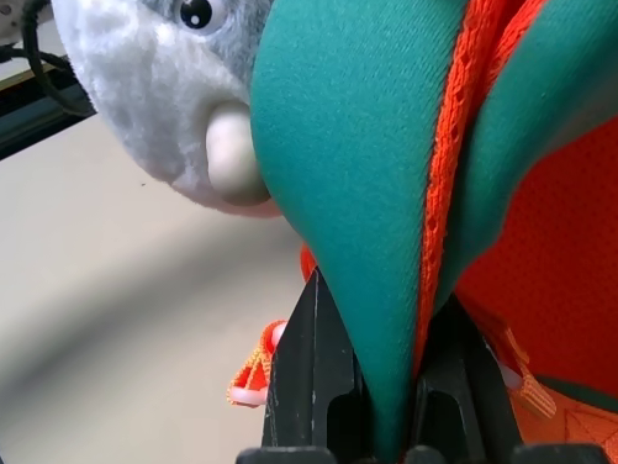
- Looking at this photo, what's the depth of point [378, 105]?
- 2.7 in
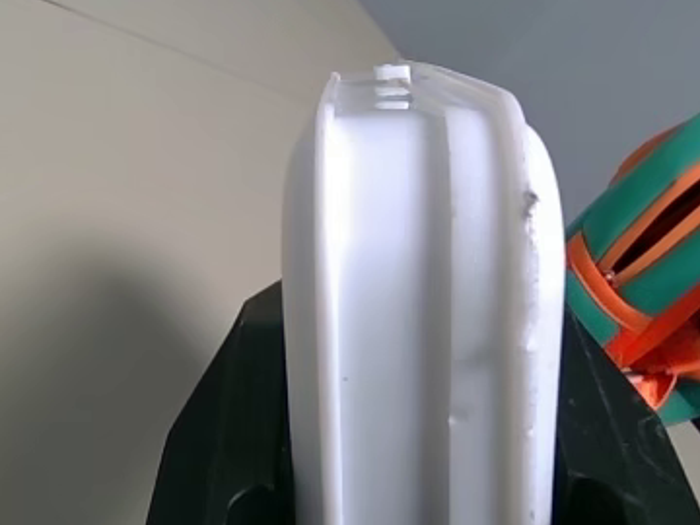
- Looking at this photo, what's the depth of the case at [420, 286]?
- 3.1 in
